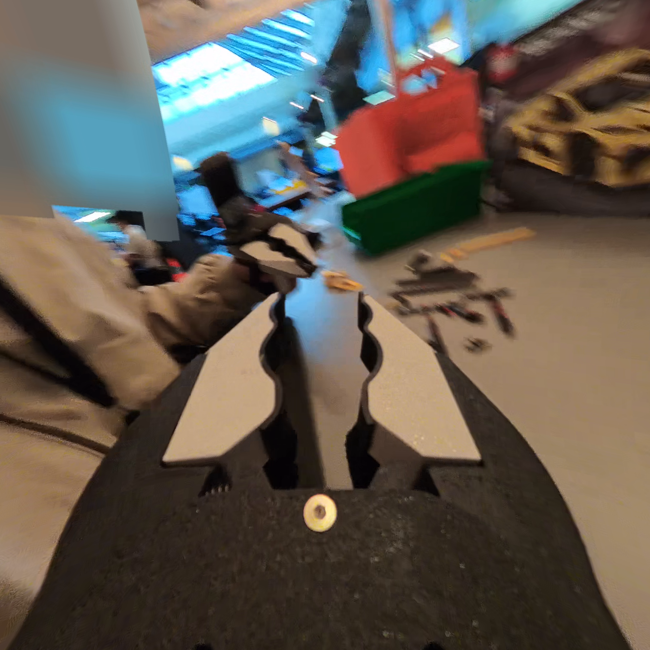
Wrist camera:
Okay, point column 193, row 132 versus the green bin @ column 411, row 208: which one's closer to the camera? green bin @ column 411, row 208
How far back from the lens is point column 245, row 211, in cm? 36.8
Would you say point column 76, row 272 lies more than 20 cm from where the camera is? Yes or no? Yes
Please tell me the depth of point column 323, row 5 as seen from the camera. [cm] 436.4
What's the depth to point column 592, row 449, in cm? 16.9
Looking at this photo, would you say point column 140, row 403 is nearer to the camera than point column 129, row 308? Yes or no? Yes
